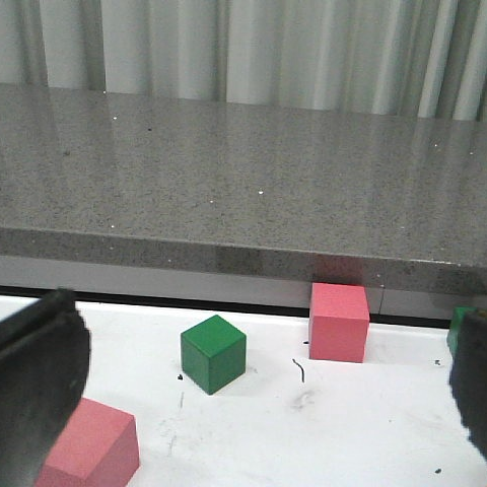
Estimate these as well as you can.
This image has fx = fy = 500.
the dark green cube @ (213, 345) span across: 7.2 centimetres.
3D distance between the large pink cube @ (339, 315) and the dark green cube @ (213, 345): 13.3 centimetres.
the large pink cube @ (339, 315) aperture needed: 6.1 centimetres.
